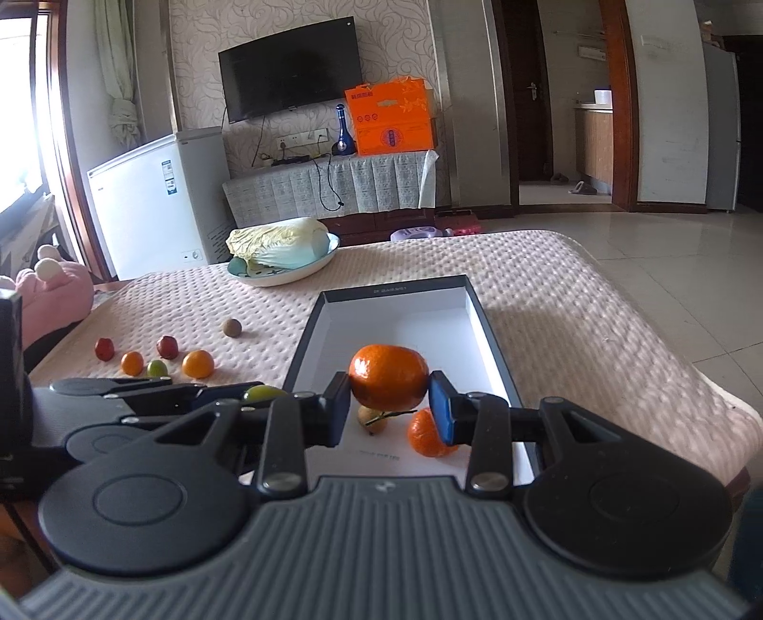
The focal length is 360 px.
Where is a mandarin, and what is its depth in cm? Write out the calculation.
Location: (389, 377)
Opposite edges: (384, 411), (391, 345)
Size in pixels = sqrt((391 - 384)**2 + (411 - 345)**2) = 66 px
Real size ~ 2.6 cm
Depth = focal length * real size / size in pixels = 360 * 2.6 / 66 = 14.2 cm
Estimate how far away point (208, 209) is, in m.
1.847
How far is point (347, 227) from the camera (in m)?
1.920
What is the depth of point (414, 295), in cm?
40.8
